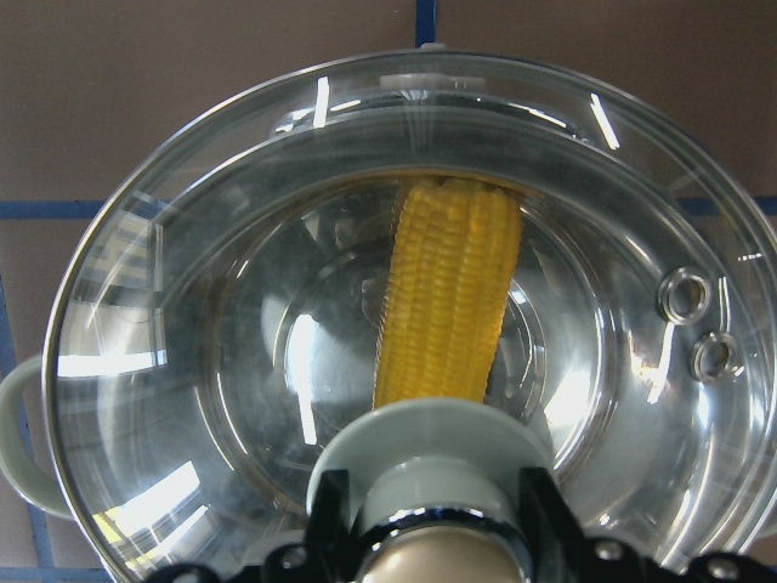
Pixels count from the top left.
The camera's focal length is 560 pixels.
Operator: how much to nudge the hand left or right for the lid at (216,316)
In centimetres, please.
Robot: Left by 8.6cm
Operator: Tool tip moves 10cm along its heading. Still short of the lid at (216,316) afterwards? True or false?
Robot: False
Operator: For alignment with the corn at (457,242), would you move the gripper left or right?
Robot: Right
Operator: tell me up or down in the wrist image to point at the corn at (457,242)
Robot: Up
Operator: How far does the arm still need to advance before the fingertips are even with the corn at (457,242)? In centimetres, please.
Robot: 5.7cm
